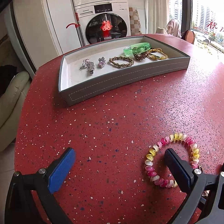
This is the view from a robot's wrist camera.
Quick one: depth of the grey tray at column 118, row 81?
a: 17.5 cm
b: 26.0 cm
Answer: a
Depth of the spot at pixel column 163, row 48 from the viewer?
a: 41.8 cm
b: 25.6 cm
c: 68.2 cm
Answer: b
Is the red speckled table at column 118, row 120 more than 8 cm from where the picture was taken?
a: No
b: Yes
Answer: b
